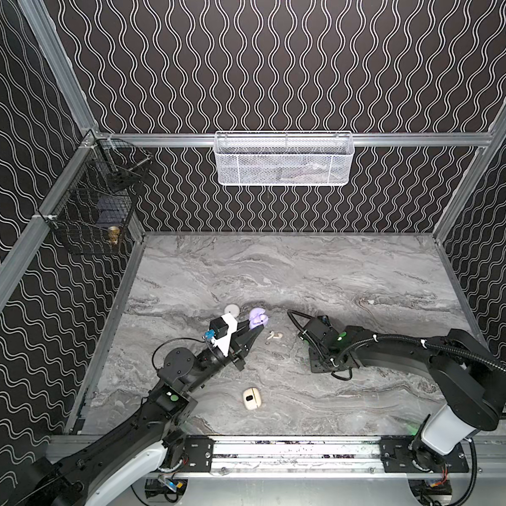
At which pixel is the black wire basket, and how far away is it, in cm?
(95, 202), 94.6 cm
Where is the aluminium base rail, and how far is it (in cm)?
(235, 457), 77.0 cm
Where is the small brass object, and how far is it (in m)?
(112, 230), 0.832 m
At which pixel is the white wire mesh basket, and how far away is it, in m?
(273, 159), 1.039 m
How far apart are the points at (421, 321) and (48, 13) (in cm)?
127.5
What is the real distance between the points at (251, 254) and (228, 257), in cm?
8.3
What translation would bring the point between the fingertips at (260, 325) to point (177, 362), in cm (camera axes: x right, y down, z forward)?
-14.9, 4.5, -13.5
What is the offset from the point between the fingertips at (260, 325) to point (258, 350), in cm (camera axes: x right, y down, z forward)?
-1.4, 11.2, 20.8
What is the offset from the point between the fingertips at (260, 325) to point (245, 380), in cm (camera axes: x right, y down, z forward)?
-4.8, 18.2, 15.2
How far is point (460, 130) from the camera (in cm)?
95.0
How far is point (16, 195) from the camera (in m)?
0.665
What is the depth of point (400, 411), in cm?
82.8
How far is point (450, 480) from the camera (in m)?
0.734
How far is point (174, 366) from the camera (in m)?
0.584
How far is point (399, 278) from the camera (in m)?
1.098
